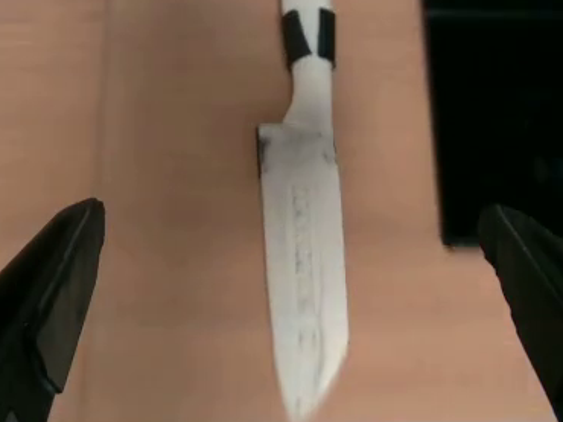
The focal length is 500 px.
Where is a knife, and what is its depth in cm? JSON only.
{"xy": [305, 229], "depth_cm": 26.8}
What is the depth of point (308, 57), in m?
0.288
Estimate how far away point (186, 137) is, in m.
0.295
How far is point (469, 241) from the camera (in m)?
0.278
